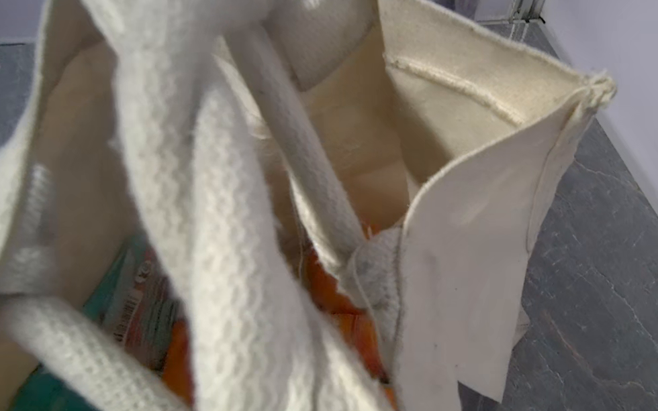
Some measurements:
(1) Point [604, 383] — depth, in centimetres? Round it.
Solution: 34
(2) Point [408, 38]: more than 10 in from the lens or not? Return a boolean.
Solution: false
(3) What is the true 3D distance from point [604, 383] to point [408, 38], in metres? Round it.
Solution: 0.36
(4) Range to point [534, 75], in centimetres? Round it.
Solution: 12
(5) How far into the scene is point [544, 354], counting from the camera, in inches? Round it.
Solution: 14
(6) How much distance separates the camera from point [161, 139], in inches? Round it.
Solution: 3
